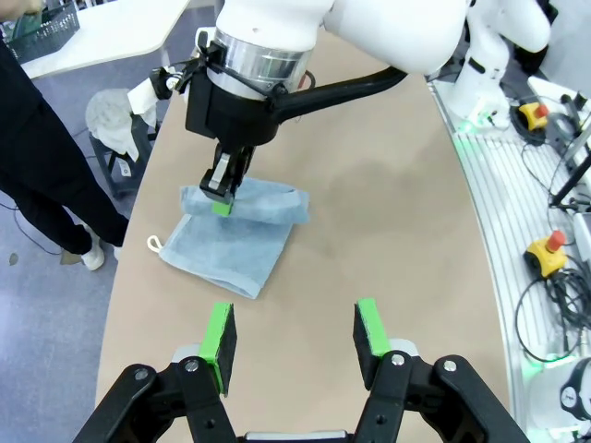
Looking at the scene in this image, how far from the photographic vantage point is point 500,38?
2.075ft

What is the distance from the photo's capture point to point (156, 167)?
22.95 inches

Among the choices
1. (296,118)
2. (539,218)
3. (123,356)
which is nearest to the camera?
(123,356)

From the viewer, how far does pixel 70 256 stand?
144.7 cm

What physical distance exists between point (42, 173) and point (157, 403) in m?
0.991

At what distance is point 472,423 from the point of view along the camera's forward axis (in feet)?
0.238

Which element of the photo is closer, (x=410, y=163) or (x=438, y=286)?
(x=438, y=286)

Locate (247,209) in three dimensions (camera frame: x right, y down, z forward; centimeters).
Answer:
(-7.1, -2.7, 50.3)

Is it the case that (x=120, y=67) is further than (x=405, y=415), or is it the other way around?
(x=120, y=67)

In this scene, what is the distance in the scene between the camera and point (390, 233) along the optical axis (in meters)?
0.517

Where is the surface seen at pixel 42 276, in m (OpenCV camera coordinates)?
(-1.310, 0.252, 1.385)

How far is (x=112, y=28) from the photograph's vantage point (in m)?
0.950

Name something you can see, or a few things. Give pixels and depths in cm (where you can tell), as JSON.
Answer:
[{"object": "dark mesh basket", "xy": [42, 28]}, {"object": "towel", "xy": [235, 254], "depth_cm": 49.4}]

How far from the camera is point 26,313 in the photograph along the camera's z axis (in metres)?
1.279

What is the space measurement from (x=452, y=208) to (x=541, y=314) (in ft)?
1.143

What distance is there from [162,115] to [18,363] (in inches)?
66.38

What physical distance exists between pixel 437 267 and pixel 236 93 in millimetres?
392

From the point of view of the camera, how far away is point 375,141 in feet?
2.027
